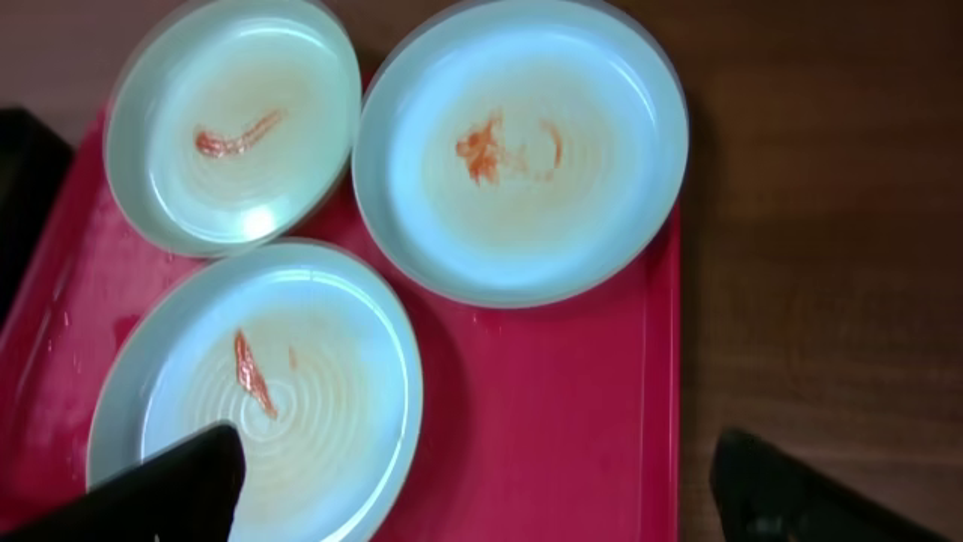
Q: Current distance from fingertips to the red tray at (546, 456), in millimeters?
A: 162 millimetres.
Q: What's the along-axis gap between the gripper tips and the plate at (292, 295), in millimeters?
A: 177 millimetres.
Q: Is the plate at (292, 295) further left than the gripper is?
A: Yes.
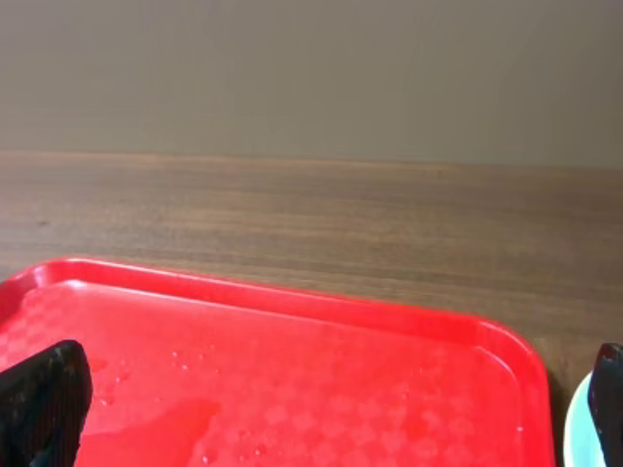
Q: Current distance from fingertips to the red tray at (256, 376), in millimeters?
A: 263 millimetres.
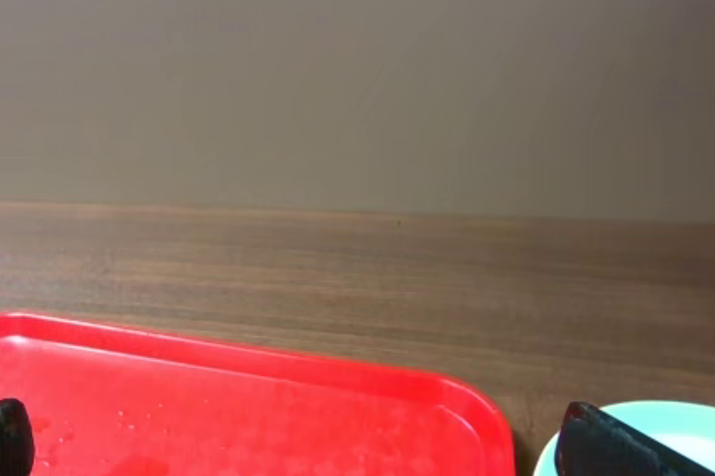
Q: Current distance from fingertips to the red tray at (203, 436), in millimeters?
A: 263 millimetres.
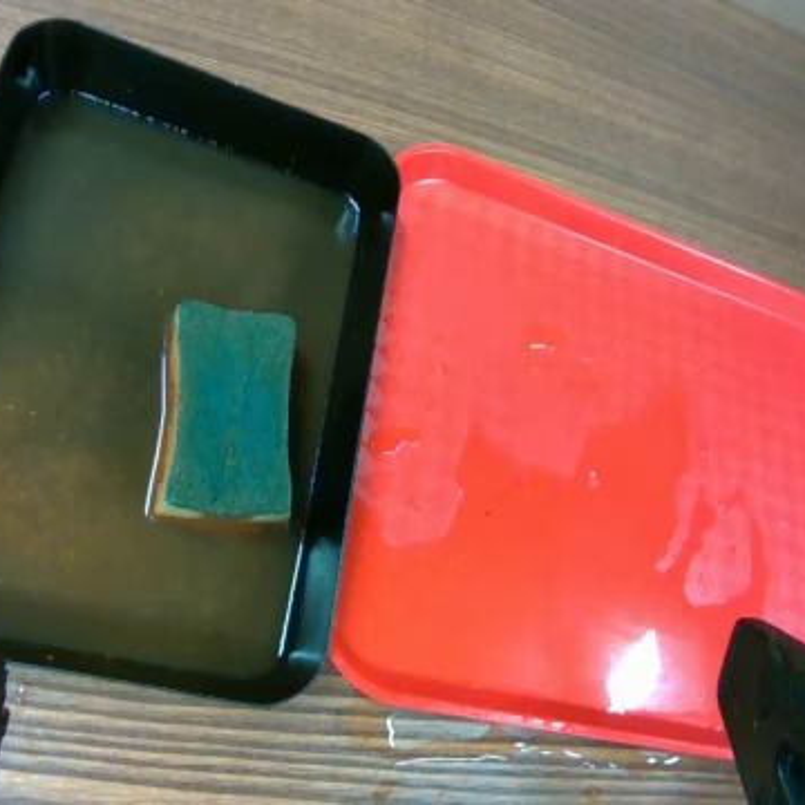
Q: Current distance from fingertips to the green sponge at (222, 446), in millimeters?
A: 213 millimetres.
